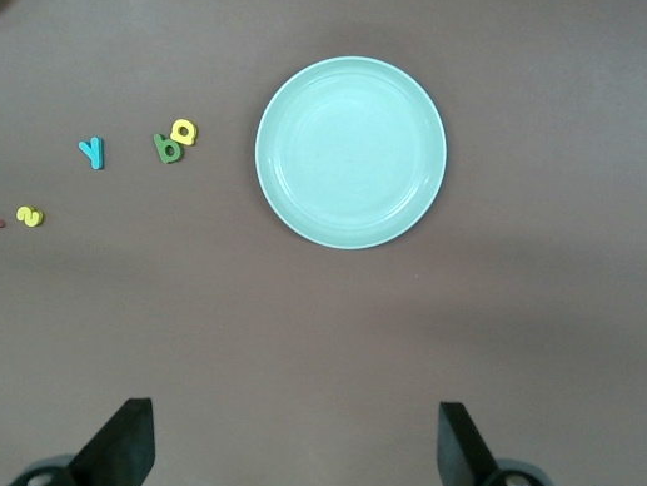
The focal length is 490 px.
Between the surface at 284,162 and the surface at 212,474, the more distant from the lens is the surface at 212,474.
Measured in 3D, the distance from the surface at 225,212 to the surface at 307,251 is 10.2 centimetres.
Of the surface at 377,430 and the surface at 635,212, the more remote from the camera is the surface at 377,430.
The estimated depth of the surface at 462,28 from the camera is 48.9 centimetres.
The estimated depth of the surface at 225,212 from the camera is 54.9 centimetres.
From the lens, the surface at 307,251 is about 55.5 centimetres away.
